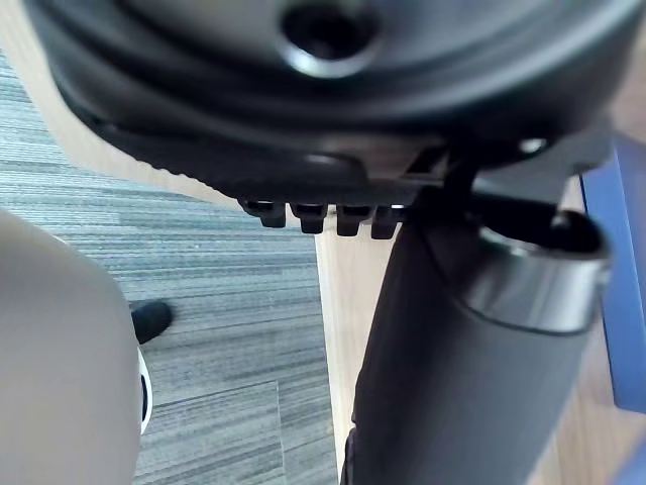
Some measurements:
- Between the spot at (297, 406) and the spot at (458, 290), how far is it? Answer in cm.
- 67.7 cm.
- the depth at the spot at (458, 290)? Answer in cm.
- 4.6 cm.
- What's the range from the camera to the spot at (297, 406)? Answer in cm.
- 63.9 cm.
